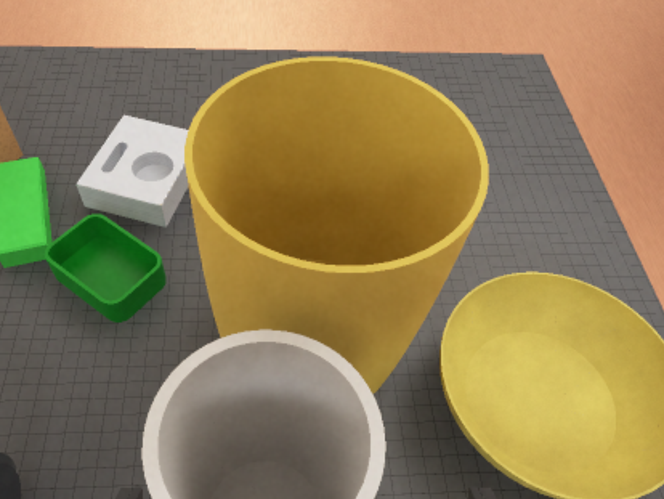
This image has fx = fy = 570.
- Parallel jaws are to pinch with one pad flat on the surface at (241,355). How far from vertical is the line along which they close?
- 90°
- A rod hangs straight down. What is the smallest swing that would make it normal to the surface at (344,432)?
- 89°
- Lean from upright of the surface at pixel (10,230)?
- 90°
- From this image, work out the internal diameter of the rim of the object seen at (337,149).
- 11.7 cm
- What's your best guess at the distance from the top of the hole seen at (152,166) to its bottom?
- 1.2 cm
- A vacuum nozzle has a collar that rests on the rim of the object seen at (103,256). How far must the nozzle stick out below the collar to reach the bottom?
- 2.0 cm
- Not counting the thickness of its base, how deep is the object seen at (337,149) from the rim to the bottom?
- 14.7 cm
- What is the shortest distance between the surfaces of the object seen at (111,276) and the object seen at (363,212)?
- 4.5 cm
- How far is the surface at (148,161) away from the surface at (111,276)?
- 9.6 cm
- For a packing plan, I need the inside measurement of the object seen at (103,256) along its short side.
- 4.3 cm
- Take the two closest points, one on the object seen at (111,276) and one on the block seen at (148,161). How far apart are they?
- 1.9 cm
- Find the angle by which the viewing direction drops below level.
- 52°
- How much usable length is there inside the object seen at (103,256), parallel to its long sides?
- 6.2 cm
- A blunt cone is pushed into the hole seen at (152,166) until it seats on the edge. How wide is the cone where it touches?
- 2.9 cm
